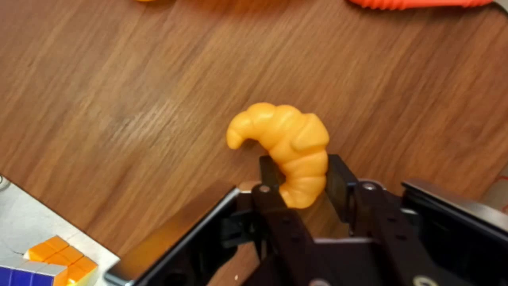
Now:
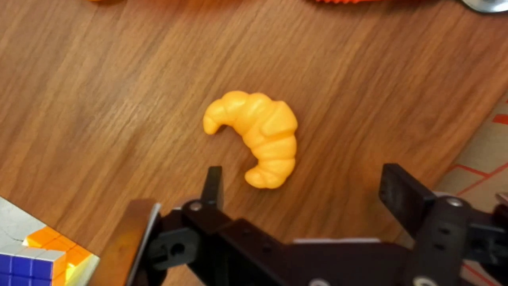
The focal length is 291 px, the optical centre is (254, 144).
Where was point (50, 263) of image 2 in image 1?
[51, 278]
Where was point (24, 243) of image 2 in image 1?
[25, 256]
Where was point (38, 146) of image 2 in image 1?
[75, 144]
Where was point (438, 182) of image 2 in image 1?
[484, 193]
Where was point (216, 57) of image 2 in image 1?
[260, 60]
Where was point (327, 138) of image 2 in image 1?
[370, 144]
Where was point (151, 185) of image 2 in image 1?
[187, 188]
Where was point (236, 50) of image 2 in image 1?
[280, 54]
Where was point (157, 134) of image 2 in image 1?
[197, 135]
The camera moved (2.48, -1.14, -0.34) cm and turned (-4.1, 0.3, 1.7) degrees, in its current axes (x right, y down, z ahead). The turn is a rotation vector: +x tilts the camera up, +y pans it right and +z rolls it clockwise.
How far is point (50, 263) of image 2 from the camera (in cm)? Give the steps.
Same point in image 1: (51, 278)
Lens distortion: small
Without the rotation = (51, 278) rotated by (4.1, -0.3, -1.7) degrees = (59, 260)
Parallax in x = 59 - 50 = 9 px, too small to triangulate
Depth by eye: about 77.8 cm
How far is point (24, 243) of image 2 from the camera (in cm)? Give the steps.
Same point in image 1: (25, 256)
Lens distortion: small
Without the rotation = (25, 256) rotated by (4.1, -0.3, -1.7) degrees = (31, 240)
Parallax in x = 31 - 24 = 7 px, too small to triangulate
Depth by eye: about 83.8 cm
